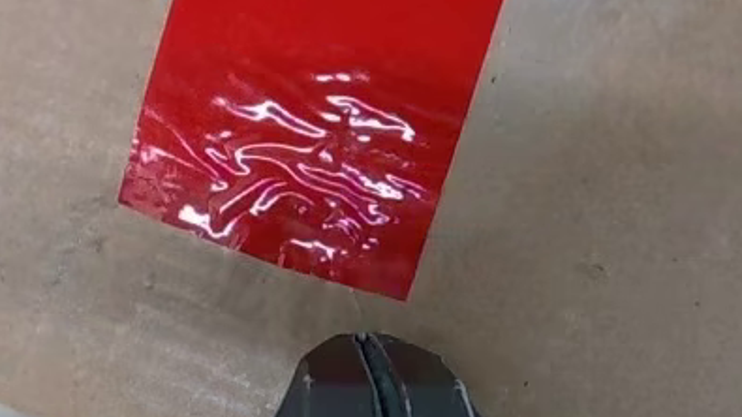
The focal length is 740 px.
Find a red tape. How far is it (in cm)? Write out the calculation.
Pixel: (320, 70)
Endpoints: (165, 23), (465, 116)
Size in pixels = sqrt((465 - 165)^2 + (116 - 23)^2) = 314 px
True size ≈ 4.3 cm
Distance from the camera = focal length * true size / size in pixels = 740 * 4.3 / 314 = 10.1 cm
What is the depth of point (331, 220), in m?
0.100
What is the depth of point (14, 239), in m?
0.103
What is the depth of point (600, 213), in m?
0.094
